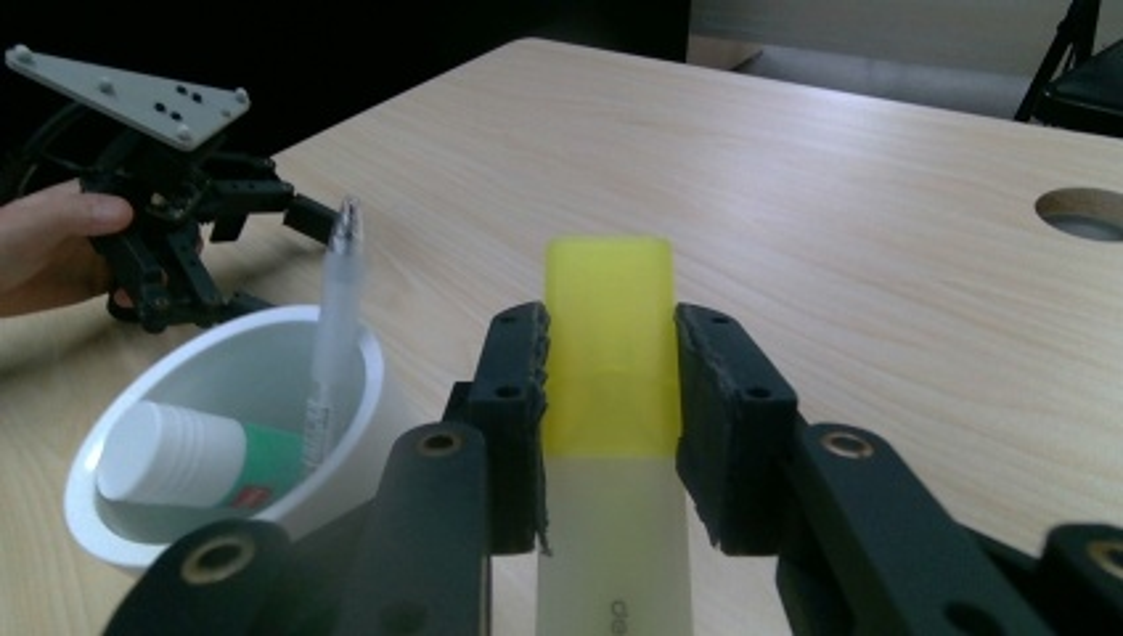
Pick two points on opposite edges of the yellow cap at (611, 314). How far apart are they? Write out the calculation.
Actual span ≈ 3.8 cm
Edges: (611, 237), (611, 454)
Apparent span = 454 − 237 = 217 px
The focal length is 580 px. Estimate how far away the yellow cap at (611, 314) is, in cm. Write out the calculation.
Depth = focal length × actual span ÷ apparent span = 580 × 3.8 ÷ 217 = 10.2 cm
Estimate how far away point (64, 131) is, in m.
0.302
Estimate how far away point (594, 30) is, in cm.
117.2
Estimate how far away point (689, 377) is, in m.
0.089
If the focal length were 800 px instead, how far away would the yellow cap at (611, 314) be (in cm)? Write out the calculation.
Depth = focal length × actual span ÷ apparent span = 800 × 3.8 ÷ 217 = 14.0 cm
